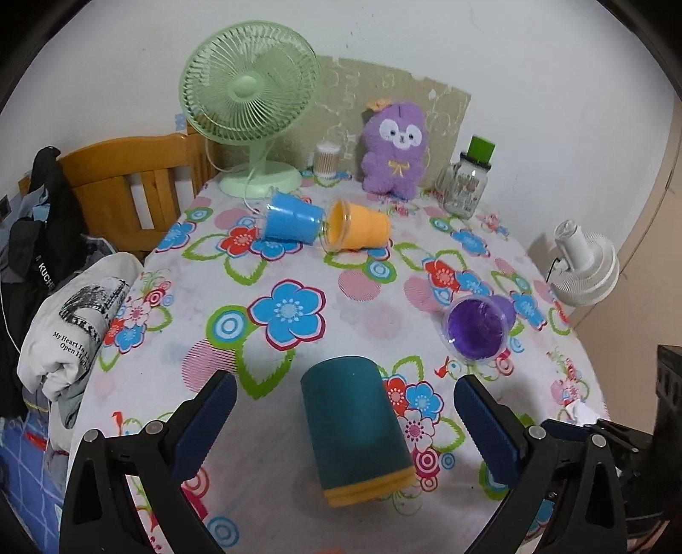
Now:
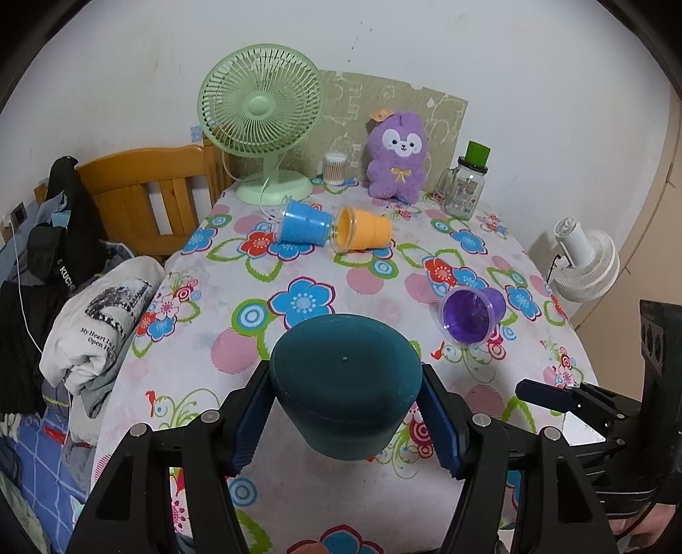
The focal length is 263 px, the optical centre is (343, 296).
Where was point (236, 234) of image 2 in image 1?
[216, 229]
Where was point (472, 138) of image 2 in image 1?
[476, 133]
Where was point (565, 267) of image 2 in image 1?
[564, 270]
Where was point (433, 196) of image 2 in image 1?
[431, 192]
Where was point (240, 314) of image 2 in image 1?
[216, 323]
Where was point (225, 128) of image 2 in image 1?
[208, 112]
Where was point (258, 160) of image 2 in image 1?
[243, 148]
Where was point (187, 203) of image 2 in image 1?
[169, 196]
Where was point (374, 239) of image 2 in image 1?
[370, 238]
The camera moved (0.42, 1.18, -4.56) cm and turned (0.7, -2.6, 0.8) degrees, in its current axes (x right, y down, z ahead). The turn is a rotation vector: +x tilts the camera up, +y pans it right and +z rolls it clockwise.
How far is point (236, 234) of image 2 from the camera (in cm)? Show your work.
In image 1: (216, 229)
Lens distortion: too large to triangulate
Estimated depth ≈ 42.0 cm
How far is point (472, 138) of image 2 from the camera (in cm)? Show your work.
In image 1: (476, 133)
Lens distortion: too large to triangulate
Estimated depth ≈ 53.8 cm
